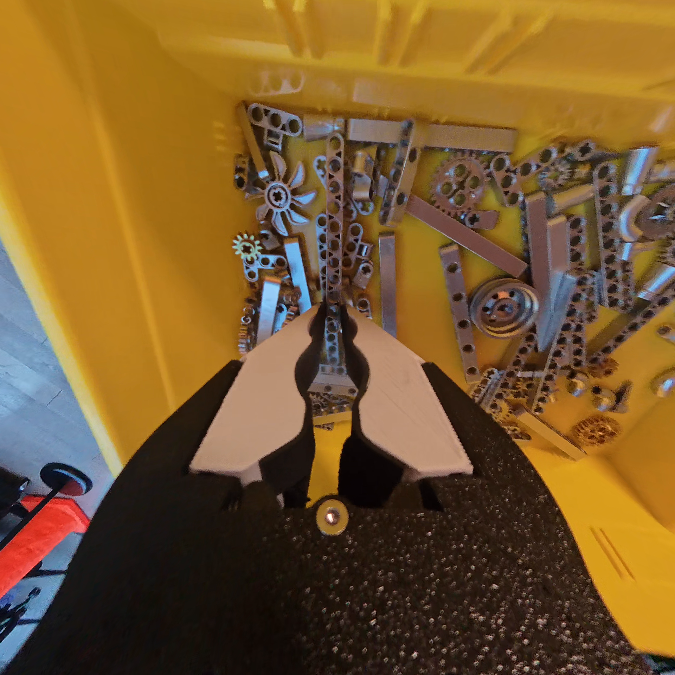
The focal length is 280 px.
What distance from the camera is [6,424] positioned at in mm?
1301

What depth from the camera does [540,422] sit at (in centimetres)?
18.8

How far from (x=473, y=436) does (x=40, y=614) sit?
4114 mm

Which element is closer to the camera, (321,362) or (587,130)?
(587,130)

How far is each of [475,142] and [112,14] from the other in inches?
4.77

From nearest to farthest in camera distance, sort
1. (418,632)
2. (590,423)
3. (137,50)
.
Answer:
(418,632) < (137,50) < (590,423)

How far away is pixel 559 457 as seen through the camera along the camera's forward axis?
0.206 m

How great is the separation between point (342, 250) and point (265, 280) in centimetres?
4.3

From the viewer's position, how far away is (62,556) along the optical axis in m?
1.909

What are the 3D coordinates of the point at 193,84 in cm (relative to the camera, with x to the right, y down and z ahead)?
(-4.8, -8.4, 9.4)

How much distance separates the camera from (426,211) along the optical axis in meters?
0.131

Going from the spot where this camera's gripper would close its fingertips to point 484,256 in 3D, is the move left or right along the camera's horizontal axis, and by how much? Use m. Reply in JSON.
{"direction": "right", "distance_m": 0.072}

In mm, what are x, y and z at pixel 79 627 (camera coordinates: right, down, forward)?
(-38, 42, 41)

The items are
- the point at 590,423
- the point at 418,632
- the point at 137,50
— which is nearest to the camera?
the point at 418,632

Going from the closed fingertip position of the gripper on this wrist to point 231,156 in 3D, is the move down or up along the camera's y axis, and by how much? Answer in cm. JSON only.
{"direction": "up", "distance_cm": 6.4}

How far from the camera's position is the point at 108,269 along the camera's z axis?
0.077 metres

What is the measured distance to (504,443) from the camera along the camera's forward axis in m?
0.070

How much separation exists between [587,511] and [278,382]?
217 mm

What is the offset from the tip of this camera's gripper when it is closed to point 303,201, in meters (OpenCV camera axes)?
(-0.016, -0.050, -0.018)

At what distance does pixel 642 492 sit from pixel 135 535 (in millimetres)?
278

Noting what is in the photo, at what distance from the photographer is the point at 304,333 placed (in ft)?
0.365

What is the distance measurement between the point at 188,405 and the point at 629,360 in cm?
23.1

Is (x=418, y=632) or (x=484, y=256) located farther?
(x=484, y=256)

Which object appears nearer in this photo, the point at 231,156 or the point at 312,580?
the point at 312,580

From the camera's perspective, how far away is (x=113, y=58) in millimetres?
68

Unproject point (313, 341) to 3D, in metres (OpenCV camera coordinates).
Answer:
(-0.009, 0.002, 0.106)

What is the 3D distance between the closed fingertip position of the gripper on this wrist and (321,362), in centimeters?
4.1
